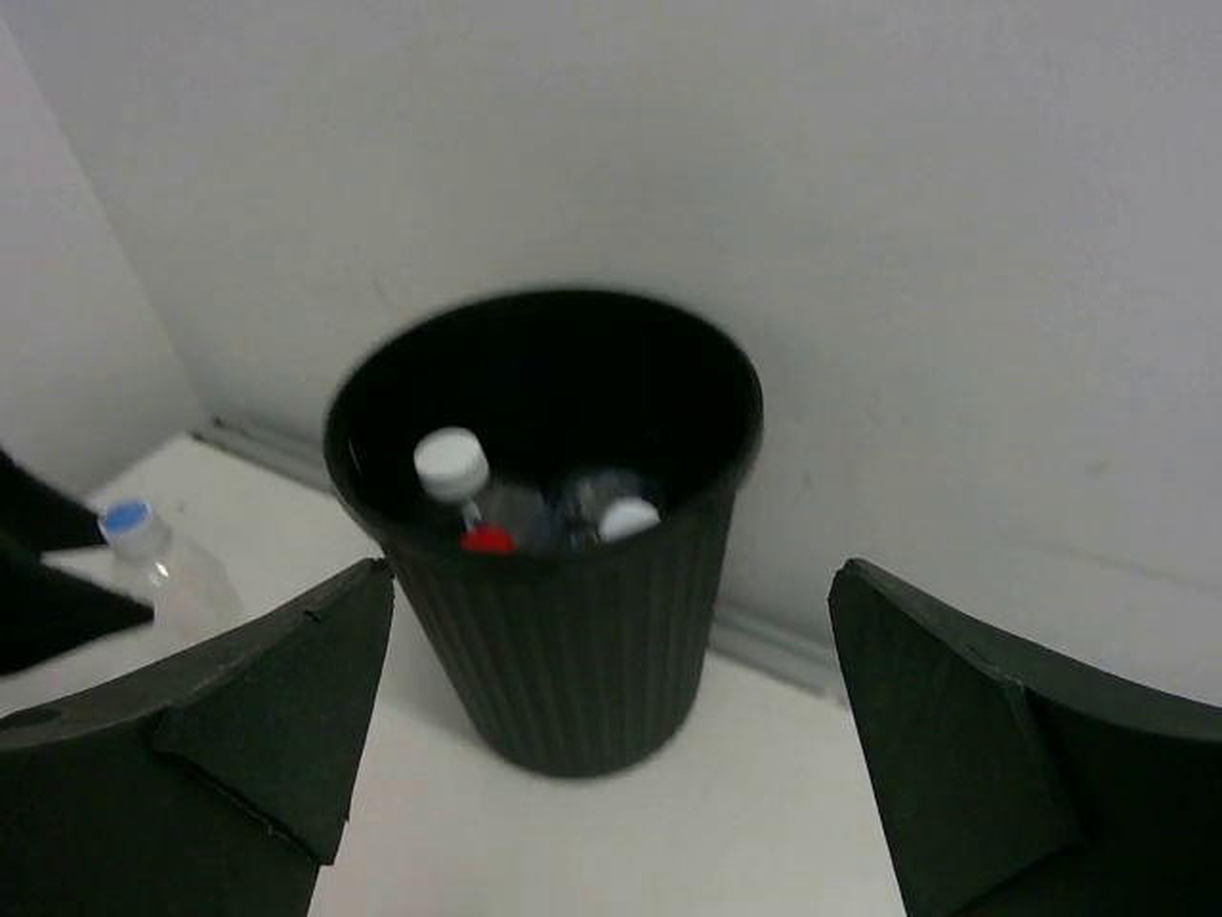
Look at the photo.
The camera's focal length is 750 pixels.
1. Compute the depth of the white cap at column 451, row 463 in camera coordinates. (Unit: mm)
426 mm
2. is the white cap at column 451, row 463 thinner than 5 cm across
Yep
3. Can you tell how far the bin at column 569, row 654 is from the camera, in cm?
39.6 cm
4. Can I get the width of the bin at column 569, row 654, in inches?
8.5 in
